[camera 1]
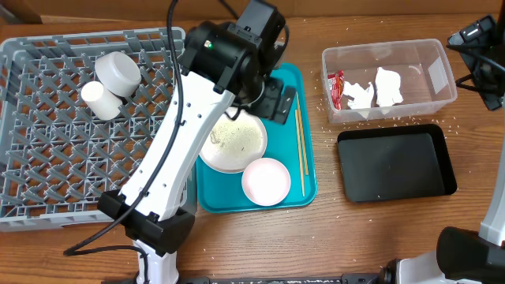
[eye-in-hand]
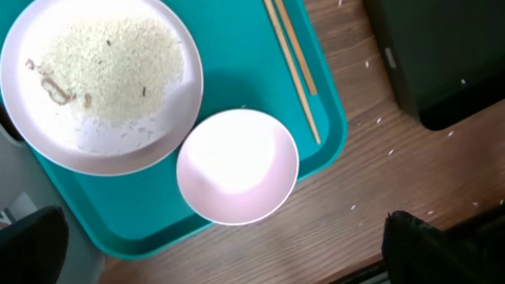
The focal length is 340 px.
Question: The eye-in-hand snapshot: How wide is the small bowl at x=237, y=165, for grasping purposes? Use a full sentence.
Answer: The small bowl at x=237, y=165 has a width of 11.8 cm.

